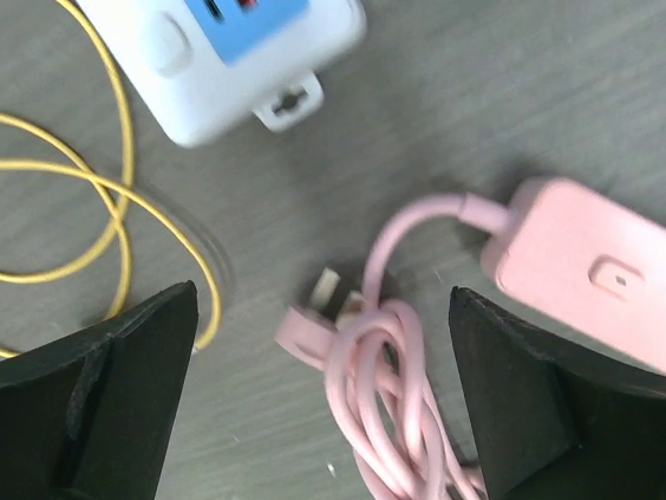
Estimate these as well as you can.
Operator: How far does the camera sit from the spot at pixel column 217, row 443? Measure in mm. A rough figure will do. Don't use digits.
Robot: two hundred fifty-one millimetres
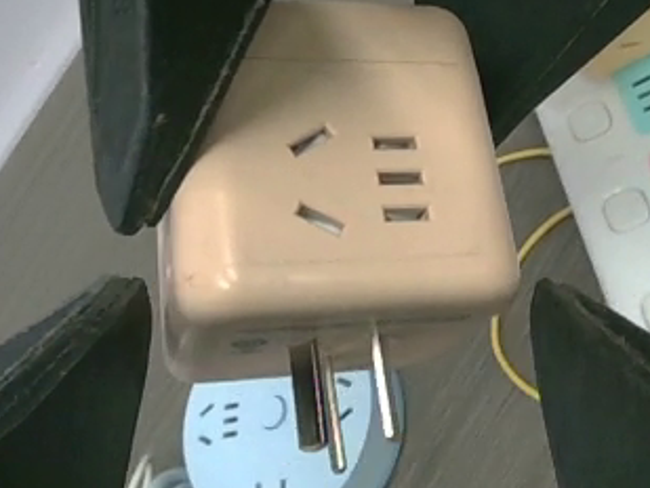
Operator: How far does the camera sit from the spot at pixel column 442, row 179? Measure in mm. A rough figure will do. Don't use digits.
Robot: one hundred thirty-five millimetres
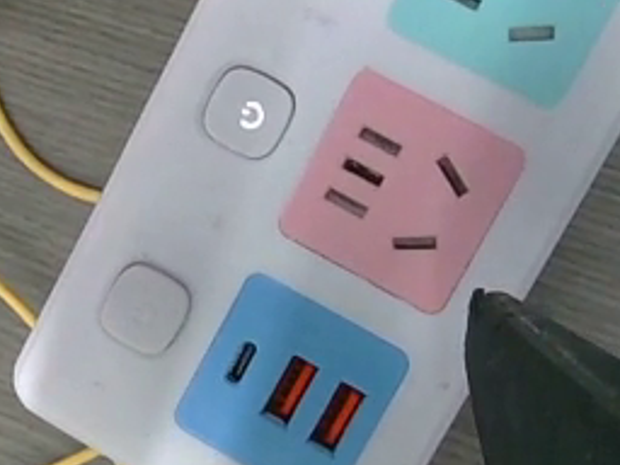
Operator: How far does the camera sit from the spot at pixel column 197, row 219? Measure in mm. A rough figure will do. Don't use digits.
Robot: one hundred seventy-six millimetres
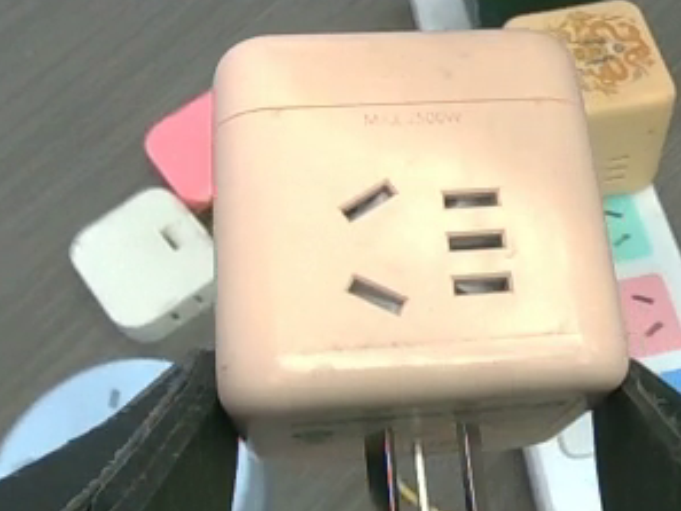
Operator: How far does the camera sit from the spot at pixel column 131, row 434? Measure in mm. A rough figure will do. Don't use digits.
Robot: one hundred six millimetres
